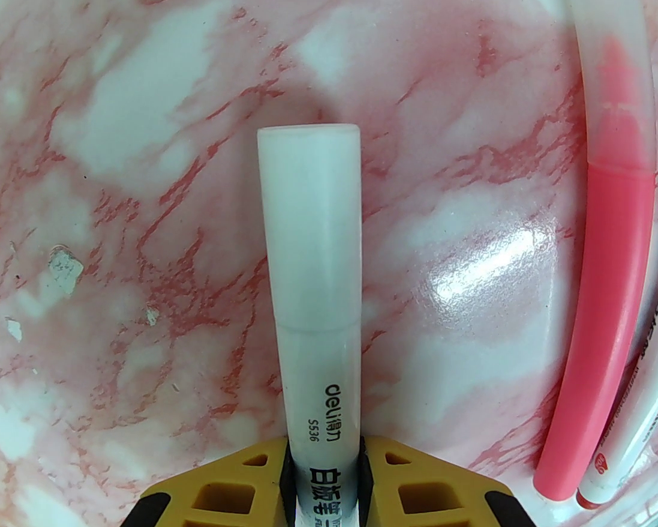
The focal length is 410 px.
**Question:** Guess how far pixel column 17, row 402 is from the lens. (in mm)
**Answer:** Approx. 90 mm

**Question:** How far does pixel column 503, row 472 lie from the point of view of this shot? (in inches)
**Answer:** Approx. 4 in

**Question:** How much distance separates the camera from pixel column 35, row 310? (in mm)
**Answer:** Approx. 78 mm

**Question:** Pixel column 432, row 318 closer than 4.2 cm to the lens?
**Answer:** No

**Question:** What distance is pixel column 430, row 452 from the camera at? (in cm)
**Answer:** Approx. 9 cm

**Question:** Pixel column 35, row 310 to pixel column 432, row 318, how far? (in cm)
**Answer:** Approx. 9 cm

